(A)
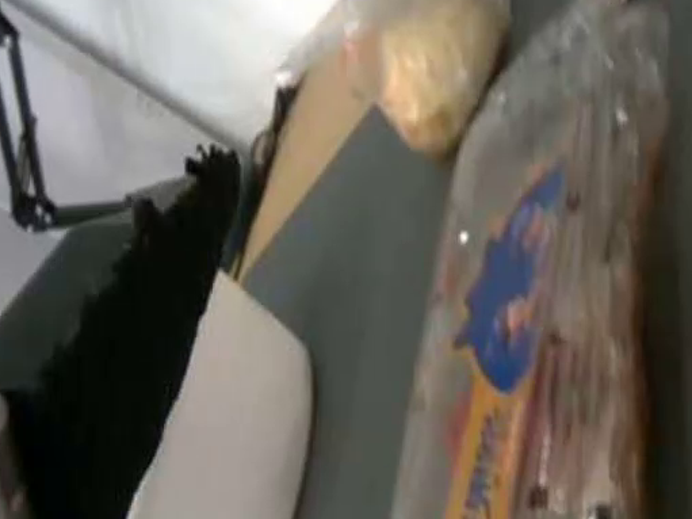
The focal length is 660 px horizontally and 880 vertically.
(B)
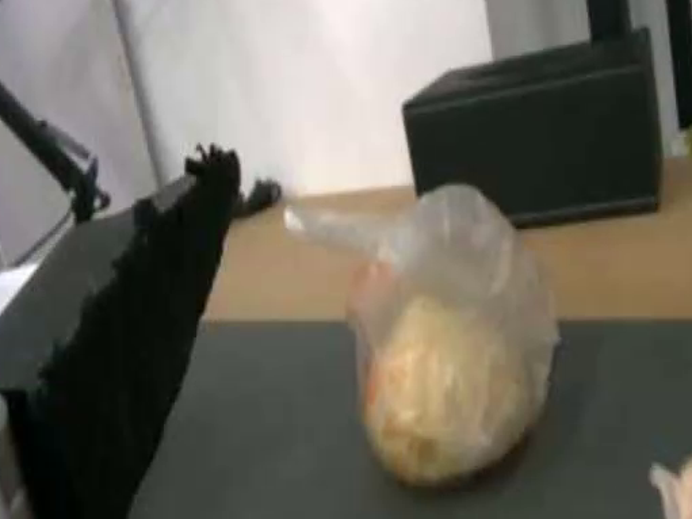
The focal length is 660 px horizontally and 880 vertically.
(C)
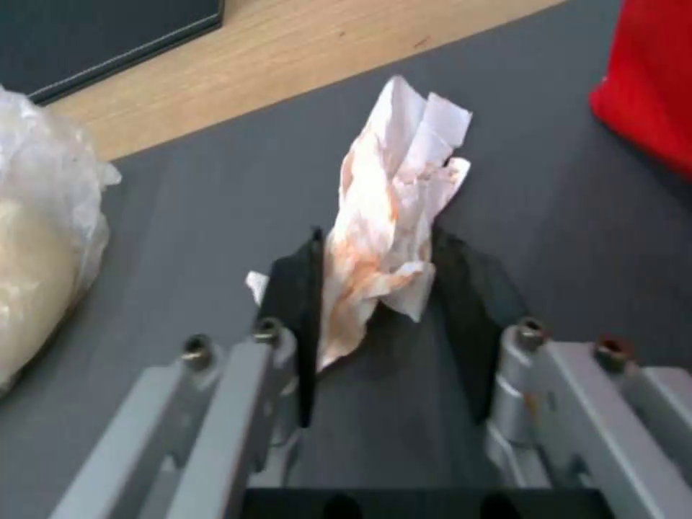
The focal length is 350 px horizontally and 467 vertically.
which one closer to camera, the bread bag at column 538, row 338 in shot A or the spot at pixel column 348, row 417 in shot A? The bread bag at column 538, row 338 in shot A is closer.
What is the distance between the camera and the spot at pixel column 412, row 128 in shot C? About 138 mm.
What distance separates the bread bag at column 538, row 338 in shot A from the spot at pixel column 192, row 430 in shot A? They're about 235 mm apart.
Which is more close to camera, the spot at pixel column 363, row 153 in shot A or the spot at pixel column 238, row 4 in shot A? The spot at pixel column 363, row 153 in shot A is closer to the camera.
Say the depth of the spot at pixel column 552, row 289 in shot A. 210 mm or so.
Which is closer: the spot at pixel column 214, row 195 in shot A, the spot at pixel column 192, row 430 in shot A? That's the spot at pixel column 214, row 195 in shot A.
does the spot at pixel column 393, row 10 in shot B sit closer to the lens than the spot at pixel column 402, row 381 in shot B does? no
